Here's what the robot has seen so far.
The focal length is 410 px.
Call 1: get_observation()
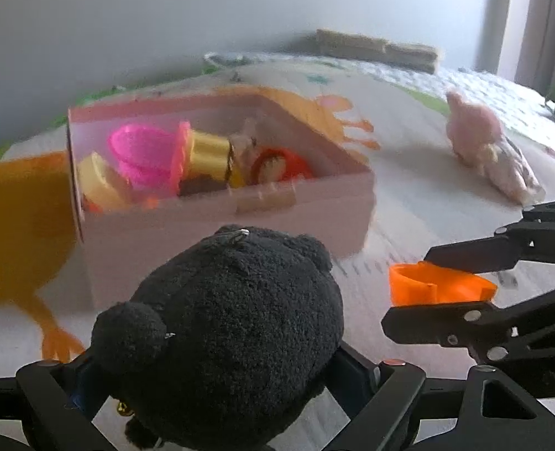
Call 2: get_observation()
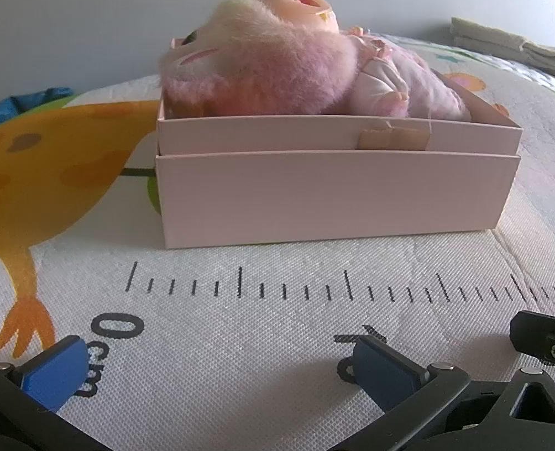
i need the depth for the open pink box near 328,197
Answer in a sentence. From the lens, the open pink box near 328,197 is about 0.188m away.
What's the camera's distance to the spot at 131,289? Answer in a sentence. Relative to the camera, the spot at 131,289 sits at a depth of 0.168m.
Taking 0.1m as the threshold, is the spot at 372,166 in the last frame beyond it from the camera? Yes
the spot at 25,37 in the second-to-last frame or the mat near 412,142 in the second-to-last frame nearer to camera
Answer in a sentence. The nearer to the camera, of the spot at 25,37 in the second-to-last frame and the mat near 412,142 in the second-to-last frame, is the mat near 412,142 in the second-to-last frame.
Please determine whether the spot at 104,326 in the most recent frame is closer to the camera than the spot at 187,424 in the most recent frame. No
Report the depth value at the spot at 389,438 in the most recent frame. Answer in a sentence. The estimated depth of the spot at 389,438 in the most recent frame from the camera is 0.069m.
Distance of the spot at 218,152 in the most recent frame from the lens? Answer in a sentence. The spot at 218,152 in the most recent frame appears at a camera distance of 0.167m.
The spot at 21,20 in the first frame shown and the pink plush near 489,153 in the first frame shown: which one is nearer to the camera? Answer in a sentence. Looking at the spot at 21,20 in the first frame shown and the pink plush near 489,153 in the first frame shown, what sits nearer the lens is the pink plush near 489,153 in the first frame shown.
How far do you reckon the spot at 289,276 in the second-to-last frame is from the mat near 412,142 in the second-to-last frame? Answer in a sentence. The spot at 289,276 in the second-to-last frame and the mat near 412,142 in the second-to-last frame sit about 0.456m from each other.
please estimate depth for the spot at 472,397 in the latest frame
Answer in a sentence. The distance from the camera to the spot at 472,397 in the latest frame is 0.085m.
